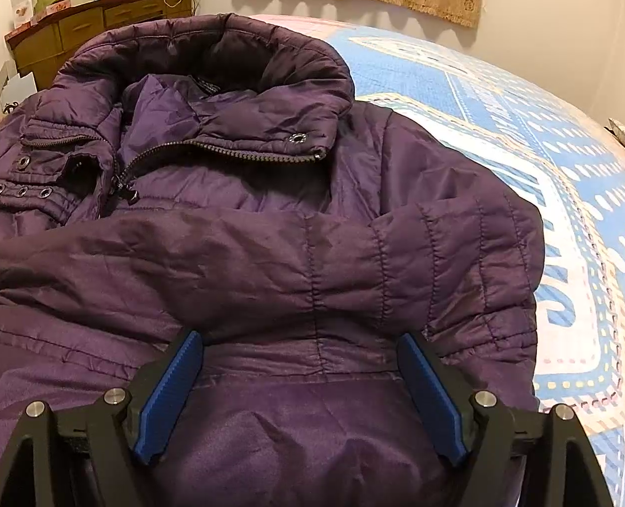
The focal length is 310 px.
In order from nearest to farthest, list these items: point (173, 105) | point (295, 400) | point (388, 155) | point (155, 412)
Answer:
point (155, 412) < point (295, 400) < point (388, 155) < point (173, 105)

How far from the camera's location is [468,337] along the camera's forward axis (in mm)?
101

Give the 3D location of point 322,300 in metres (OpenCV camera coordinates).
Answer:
(0.003, 0.015, 0.098)

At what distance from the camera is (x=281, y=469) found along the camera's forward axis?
72 millimetres

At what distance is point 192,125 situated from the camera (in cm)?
18.1

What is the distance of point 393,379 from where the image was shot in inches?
4.10

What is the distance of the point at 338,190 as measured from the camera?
0.138 m

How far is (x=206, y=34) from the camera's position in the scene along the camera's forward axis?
0.198 m

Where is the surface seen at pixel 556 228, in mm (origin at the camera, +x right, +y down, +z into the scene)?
(202, -20, 195)

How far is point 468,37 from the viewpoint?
128.5 centimetres

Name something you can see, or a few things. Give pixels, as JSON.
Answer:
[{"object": "blue dotted quilt", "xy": [595, 260]}]

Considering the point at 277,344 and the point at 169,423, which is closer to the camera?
the point at 169,423

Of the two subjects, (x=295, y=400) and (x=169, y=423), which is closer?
(x=169, y=423)

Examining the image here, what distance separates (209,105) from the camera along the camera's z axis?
21.2 cm

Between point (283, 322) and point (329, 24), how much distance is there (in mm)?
975

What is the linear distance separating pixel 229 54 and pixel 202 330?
218mm

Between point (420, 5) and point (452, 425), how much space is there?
1.906 meters
